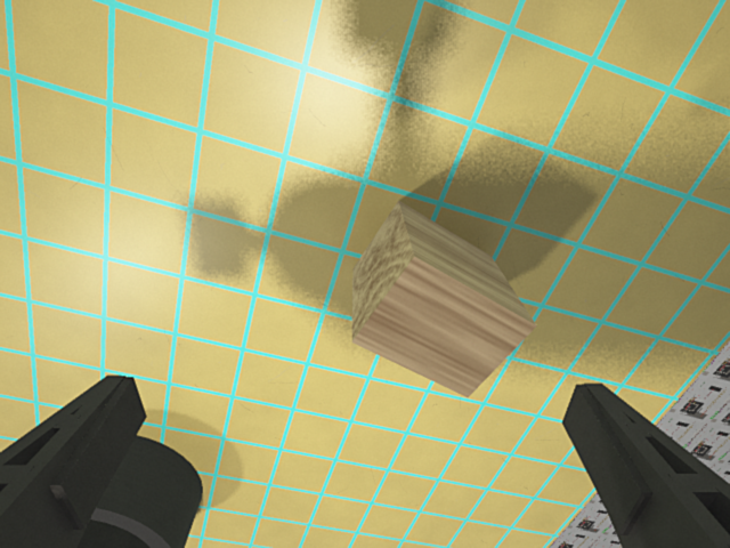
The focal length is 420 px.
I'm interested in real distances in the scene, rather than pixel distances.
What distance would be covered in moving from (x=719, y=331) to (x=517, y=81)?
0.613 feet

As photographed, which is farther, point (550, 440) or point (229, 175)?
point (550, 440)

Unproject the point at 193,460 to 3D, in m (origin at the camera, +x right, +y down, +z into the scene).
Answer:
(-0.114, 0.123, 0.278)

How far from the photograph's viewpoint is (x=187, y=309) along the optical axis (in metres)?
0.22

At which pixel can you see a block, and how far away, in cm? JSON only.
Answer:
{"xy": [435, 303], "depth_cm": 15.2}

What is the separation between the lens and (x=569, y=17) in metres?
0.16

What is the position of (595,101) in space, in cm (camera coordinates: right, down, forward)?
(9.8, -7.3, 17.8)

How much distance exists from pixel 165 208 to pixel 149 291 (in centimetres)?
4.8

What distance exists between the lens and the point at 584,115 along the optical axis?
18.1cm

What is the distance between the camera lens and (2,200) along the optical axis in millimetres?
193

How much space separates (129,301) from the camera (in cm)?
22.0

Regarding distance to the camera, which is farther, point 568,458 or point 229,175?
point 568,458

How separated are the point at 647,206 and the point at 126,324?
0.892 feet

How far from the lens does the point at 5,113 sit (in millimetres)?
176

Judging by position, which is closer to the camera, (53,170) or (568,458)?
(53,170)

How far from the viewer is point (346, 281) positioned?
0.711 ft

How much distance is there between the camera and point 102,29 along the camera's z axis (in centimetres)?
16.3

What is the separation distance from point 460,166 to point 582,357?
0.14 meters
